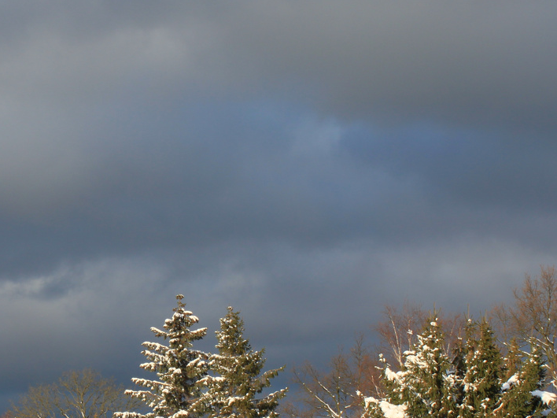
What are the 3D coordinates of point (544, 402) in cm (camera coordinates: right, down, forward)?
(849, 627, 3135)

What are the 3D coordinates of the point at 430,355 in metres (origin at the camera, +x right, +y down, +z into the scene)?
(4.72, 4.60, 30.18)

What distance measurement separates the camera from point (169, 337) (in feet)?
109

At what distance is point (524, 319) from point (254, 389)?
53.2 feet

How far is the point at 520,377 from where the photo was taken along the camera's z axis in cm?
3039

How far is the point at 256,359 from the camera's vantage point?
121 ft

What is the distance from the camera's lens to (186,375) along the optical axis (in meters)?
32.9

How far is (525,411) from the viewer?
30.3 metres

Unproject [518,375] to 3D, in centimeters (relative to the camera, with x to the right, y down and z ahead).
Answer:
(748, 527, 3053)

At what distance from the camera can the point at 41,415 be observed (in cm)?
5041

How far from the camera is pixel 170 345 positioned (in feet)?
109

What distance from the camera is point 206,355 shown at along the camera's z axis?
3364cm

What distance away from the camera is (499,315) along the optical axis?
4755 centimetres

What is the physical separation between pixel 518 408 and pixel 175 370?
36.9 feet
